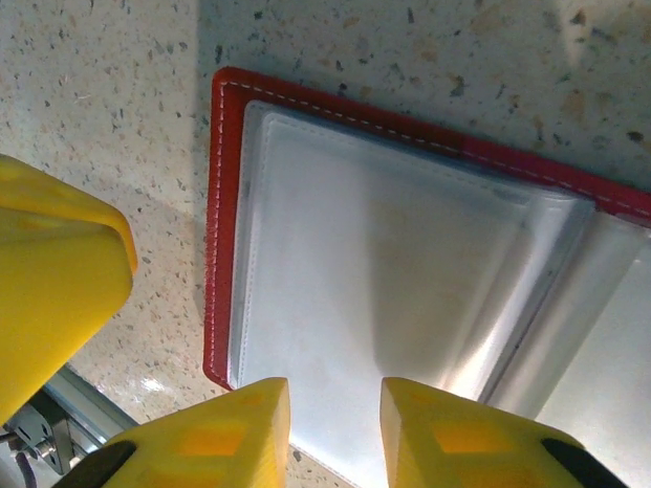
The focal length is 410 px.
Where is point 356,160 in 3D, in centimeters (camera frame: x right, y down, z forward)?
(0.6, -1.6, 7.7)

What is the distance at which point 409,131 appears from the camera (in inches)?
3.15

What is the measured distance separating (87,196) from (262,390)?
55 mm

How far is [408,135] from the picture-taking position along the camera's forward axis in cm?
8.0

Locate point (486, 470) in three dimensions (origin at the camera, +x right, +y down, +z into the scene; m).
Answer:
(0.023, 0.032, 0.057)

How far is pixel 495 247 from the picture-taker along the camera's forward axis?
7.0cm

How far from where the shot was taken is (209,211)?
11.2 centimetres

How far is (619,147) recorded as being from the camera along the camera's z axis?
0.217 feet

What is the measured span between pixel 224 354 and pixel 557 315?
0.320 feet

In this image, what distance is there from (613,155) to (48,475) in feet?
1.414

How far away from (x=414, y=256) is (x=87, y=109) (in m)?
0.121

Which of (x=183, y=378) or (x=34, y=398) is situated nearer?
(x=183, y=378)

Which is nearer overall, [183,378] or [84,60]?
[84,60]

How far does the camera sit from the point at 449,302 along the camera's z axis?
78mm

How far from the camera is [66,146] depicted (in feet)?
0.492

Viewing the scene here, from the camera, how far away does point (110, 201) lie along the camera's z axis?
149 mm

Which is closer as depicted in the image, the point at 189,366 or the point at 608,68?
the point at 608,68

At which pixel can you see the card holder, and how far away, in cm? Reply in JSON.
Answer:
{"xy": [431, 335], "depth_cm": 8.3}
